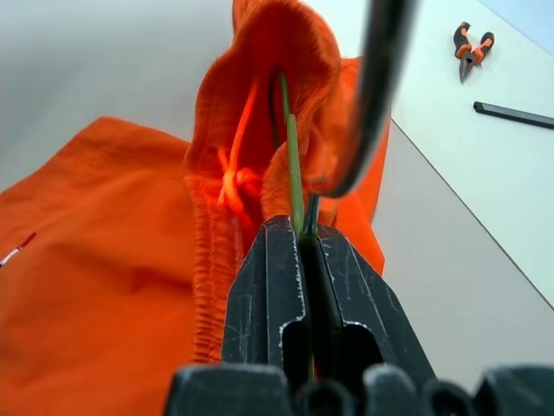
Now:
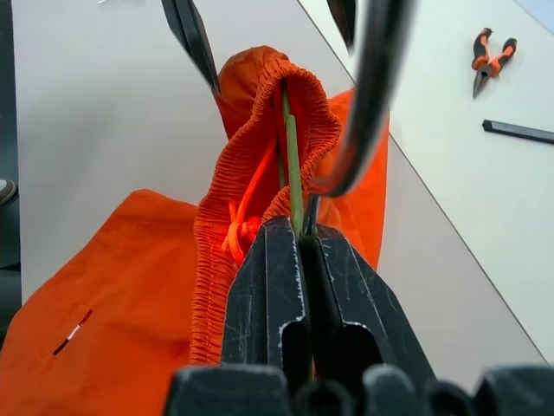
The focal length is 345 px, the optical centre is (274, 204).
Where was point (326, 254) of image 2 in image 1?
on the gripper
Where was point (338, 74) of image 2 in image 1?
hidden
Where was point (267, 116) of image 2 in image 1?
moved
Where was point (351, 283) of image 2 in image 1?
on the gripper
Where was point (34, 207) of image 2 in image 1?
out of view
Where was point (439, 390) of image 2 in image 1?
on the gripper
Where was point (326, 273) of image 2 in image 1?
on the gripper
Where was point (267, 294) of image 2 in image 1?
on the gripper
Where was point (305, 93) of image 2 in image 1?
moved
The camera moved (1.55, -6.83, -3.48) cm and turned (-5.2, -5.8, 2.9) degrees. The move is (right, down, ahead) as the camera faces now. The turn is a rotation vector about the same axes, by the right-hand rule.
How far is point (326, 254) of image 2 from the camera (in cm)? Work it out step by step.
Match in image 1: it moves with the camera, so can't triangulate
Depth by eye ≈ 7.3 cm
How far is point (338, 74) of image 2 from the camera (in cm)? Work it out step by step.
Match in image 1: hidden, so can't triangulate
Depth by eye ≈ 44.5 cm
